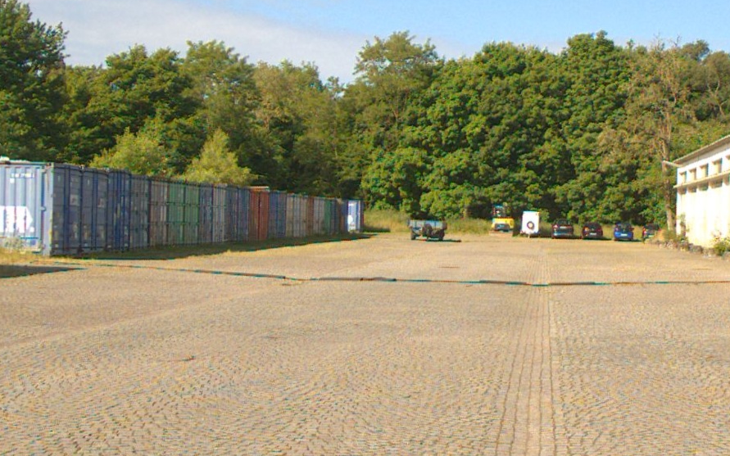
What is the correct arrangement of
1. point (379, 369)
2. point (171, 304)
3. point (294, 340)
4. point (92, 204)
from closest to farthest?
point (379, 369) < point (294, 340) < point (171, 304) < point (92, 204)

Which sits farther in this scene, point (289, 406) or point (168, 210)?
point (168, 210)

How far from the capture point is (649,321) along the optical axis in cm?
2070

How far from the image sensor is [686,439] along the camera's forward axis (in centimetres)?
922

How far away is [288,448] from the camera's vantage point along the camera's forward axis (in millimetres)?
8546

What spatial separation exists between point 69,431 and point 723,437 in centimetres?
452

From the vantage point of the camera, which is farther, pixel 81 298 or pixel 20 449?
pixel 81 298

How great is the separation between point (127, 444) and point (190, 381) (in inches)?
124

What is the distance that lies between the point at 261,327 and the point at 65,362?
457cm

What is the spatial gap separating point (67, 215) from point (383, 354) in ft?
85.8

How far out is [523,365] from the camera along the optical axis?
14.2 meters

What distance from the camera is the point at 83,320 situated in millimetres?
18945

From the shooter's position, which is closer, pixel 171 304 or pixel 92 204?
pixel 171 304

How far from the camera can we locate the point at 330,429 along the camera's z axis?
30.5 ft

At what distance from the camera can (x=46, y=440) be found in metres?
8.59

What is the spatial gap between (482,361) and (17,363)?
478 cm

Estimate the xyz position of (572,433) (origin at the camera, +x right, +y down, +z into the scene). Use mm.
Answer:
(1516, 1433, 9600)

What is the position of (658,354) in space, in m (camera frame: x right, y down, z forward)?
(3.42, 1.41, 15.22)

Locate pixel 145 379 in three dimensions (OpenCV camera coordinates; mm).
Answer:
(-1935, 1279, 11917)

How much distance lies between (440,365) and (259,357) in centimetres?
188

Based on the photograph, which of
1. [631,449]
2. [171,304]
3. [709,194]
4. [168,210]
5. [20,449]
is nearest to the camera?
[20,449]

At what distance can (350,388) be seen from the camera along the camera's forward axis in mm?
11646

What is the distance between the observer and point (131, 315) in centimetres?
2059
